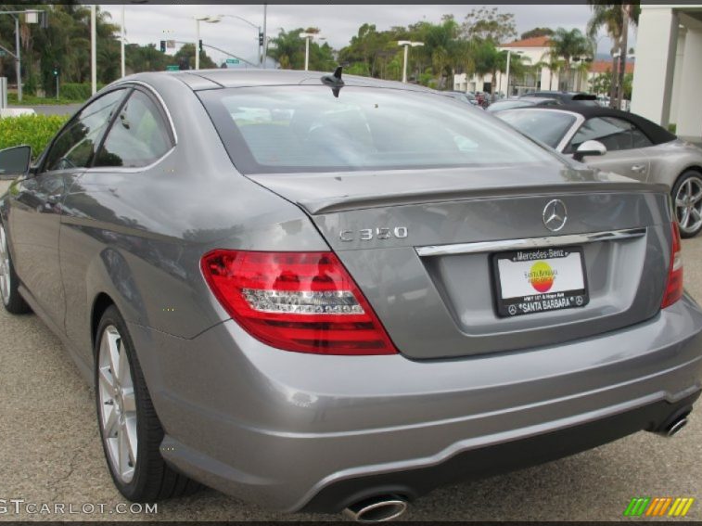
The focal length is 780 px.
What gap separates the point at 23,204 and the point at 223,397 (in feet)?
8.61

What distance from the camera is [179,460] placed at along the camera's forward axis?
2.32 meters

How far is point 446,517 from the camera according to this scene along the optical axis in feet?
9.09

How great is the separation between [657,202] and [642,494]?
3.66 feet

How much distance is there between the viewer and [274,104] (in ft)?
9.93

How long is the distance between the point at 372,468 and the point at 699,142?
86.7 ft

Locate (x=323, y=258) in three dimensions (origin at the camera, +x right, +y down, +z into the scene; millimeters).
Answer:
(-73, -12, 2053)

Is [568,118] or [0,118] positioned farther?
[0,118]

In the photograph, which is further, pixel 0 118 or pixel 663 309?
pixel 0 118

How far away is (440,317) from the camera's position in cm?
213

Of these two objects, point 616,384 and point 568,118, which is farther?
point 568,118

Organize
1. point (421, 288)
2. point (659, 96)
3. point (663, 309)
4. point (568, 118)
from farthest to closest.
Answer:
point (659, 96) → point (568, 118) → point (663, 309) → point (421, 288)

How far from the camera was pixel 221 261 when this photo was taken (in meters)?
2.14

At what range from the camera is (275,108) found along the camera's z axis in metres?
3.00

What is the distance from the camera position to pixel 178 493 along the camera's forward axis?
265 cm

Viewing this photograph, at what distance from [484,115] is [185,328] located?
1.93 meters

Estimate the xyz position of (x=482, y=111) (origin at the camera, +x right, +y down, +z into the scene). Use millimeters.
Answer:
(616, -707, 3667)

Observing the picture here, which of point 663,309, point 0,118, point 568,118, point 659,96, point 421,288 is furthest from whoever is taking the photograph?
point 659,96

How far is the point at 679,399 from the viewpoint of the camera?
2543mm

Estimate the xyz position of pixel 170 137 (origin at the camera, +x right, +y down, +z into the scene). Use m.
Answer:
(-0.64, -0.45, 2.79)

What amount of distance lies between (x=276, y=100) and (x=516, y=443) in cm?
163

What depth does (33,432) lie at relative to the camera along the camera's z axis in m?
3.38

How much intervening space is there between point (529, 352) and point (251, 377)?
0.80m
